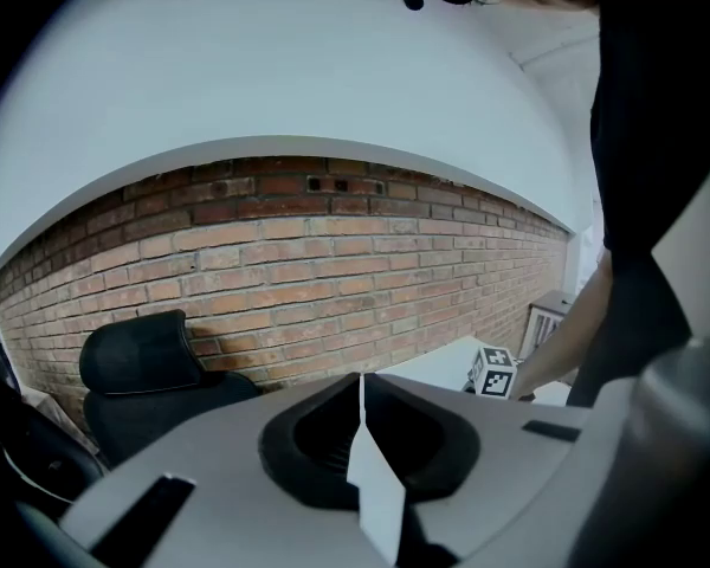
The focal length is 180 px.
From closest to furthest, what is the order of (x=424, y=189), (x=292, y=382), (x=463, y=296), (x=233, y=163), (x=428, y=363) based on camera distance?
(x=233, y=163) → (x=292, y=382) → (x=424, y=189) → (x=428, y=363) → (x=463, y=296)

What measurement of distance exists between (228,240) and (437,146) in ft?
1.986

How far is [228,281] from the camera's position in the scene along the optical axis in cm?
41.3

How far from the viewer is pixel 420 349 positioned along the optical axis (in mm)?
696

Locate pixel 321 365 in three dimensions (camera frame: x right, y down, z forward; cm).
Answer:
(-11.0, 26.5, 54.7)

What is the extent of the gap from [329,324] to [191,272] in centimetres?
41.7

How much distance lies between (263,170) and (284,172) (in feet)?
0.183

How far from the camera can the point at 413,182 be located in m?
0.549

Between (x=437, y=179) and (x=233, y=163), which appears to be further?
(x=437, y=179)

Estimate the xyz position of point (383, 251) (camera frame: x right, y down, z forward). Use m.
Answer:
(0.091, -0.103, 0.556)

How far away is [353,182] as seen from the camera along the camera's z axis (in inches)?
18.91

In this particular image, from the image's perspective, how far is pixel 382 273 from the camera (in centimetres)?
56.8

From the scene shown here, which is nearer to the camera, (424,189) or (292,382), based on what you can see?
(292,382)

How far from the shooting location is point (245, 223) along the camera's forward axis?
40.4cm

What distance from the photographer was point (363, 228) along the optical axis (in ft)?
1.702

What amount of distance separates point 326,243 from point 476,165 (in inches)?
21.72

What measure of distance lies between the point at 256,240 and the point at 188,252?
0.187m

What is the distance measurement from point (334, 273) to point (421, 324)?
16.03 inches

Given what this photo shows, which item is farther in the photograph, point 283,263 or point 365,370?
point 365,370

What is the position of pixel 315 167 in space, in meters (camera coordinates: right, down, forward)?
(-0.108, -0.319, 0.435)

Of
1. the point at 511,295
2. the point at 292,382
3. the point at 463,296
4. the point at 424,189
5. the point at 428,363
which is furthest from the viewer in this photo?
the point at 511,295

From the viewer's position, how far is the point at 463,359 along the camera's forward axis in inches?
25.45

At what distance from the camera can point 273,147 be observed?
1.024ft
